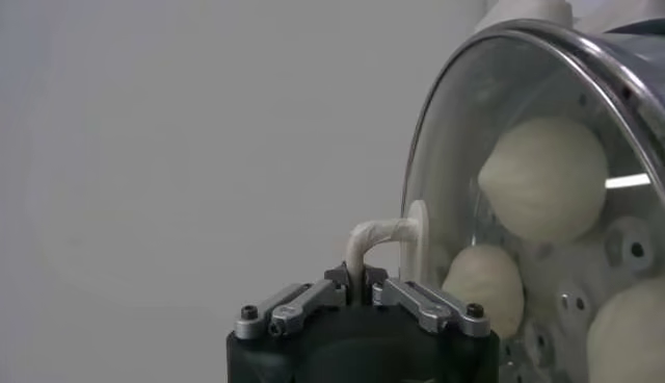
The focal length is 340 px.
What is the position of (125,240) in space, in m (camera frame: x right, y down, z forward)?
(-0.288, 0.066, 0.467)

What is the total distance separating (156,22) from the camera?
1.708 ft

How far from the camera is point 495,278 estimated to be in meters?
0.261

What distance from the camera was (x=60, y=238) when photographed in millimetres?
460

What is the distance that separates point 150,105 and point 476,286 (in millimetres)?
492

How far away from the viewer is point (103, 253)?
1.516ft

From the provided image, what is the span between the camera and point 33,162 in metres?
0.471

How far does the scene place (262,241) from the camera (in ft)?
1.643

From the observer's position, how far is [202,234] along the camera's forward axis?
484mm

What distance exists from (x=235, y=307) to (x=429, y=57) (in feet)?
1.610

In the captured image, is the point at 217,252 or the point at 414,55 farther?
the point at 414,55

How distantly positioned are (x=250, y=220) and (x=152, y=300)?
0.555 ft

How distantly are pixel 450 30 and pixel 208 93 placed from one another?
408 mm

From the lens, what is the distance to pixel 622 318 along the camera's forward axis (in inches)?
5.28

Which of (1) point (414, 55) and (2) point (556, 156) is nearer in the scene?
(2) point (556, 156)

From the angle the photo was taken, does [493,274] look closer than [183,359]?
Yes

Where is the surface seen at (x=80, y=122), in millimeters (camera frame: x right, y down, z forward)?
(-365, -101, 486)
